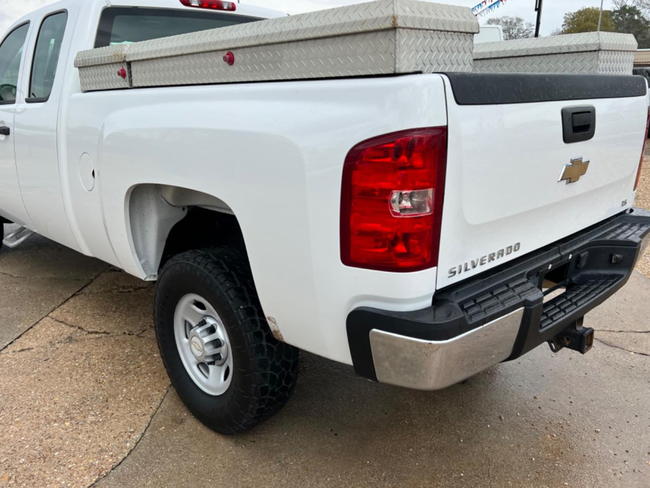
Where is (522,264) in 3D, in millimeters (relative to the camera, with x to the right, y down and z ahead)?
(745, 78, 2217)

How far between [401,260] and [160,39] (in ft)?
5.12

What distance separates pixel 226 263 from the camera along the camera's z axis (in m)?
2.43

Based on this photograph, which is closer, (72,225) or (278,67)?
(278,67)

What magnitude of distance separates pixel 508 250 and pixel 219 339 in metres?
1.26

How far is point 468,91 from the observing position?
70.7 inches

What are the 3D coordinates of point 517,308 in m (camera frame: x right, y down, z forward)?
(0.64, 0.22, 1.95)

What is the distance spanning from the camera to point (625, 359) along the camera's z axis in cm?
341

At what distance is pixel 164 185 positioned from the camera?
2585 mm

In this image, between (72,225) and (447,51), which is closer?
(447,51)

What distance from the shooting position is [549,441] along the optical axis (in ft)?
8.78

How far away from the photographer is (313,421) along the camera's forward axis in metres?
2.81

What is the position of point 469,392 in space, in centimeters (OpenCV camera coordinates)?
(76, 78, 307)

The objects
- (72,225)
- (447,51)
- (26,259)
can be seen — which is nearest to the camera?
(447,51)

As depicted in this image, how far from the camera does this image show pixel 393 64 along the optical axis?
1.74 m

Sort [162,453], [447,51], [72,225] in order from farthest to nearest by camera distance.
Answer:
[72,225] → [162,453] → [447,51]

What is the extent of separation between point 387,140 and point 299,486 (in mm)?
1481

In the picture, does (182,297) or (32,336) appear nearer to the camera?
(182,297)

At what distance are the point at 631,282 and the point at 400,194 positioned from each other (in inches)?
146

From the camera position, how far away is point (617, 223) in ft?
9.20

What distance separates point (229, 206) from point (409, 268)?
77 cm

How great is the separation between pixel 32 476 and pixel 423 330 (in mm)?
1799

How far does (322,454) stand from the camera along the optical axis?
8.44 feet
